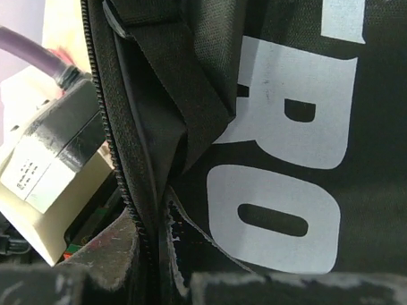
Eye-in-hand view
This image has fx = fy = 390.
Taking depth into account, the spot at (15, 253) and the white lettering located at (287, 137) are 16.3 centimeters apart.
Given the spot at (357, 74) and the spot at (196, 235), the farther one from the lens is the spot at (357, 74).
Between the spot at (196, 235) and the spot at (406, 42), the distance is 17.8 centimeters.
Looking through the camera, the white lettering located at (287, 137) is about 22.4 centimeters away.
